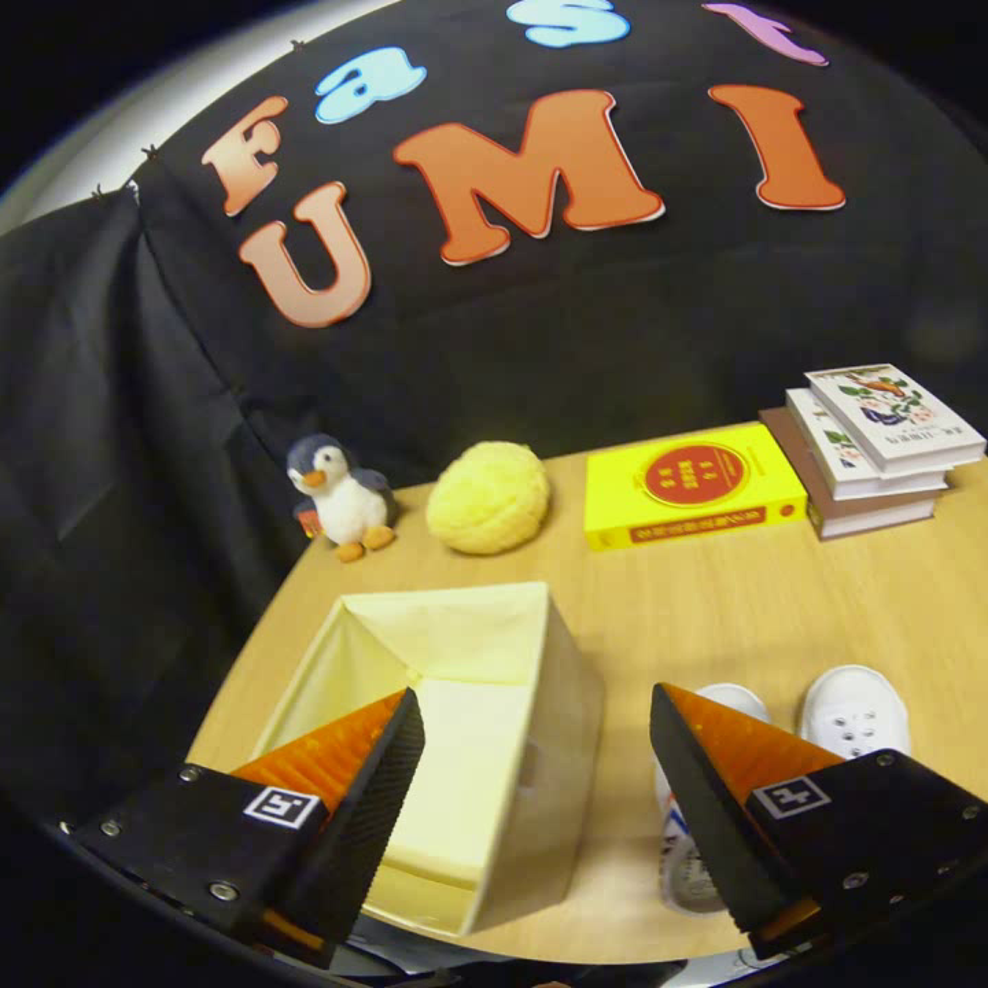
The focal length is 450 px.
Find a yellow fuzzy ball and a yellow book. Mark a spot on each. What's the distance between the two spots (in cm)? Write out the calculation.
Yellow fuzzy ball: pixel (489, 497), depth ≈ 54.1 cm
Yellow book: pixel (692, 485), depth ≈ 53.2 cm
Offset across the image ≈ 25.1 cm
Depth offset = 54.1 − 53.2 = 0.9 cm
Straight-line distance = √(offset across the image² + depth offset²) = √(25.1² + 0.9²) = 25.1 cm
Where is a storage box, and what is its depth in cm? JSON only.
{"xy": [461, 748], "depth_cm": 35.3}
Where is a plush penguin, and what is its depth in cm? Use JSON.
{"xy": [340, 497], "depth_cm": 67.1}
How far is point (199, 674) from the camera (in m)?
0.780
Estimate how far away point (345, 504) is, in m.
0.673
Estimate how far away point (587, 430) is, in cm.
83.5
